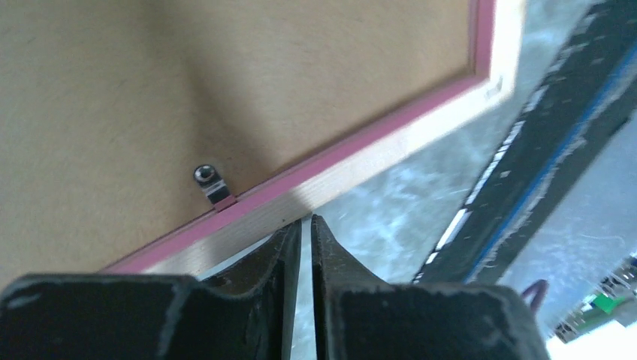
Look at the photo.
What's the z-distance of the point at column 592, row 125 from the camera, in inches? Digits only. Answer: 8.4
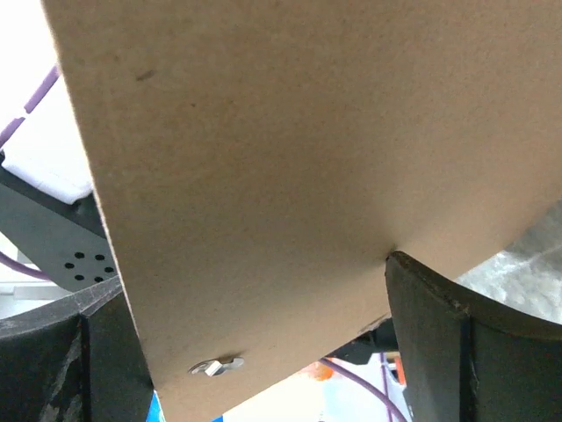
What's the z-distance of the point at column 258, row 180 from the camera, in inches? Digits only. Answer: 2.8
